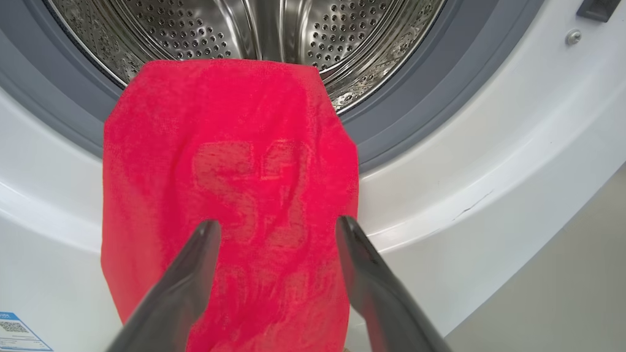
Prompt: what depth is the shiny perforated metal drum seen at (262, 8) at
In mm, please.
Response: About 421 mm.

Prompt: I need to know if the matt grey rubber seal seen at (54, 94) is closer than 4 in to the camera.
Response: No.

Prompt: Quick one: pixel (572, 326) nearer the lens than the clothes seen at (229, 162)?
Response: No.

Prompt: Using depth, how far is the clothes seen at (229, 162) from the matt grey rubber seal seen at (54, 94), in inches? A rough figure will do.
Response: About 4 in.

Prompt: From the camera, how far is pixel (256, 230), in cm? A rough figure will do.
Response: About 19 cm.

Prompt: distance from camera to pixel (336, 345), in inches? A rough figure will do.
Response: About 8 in.

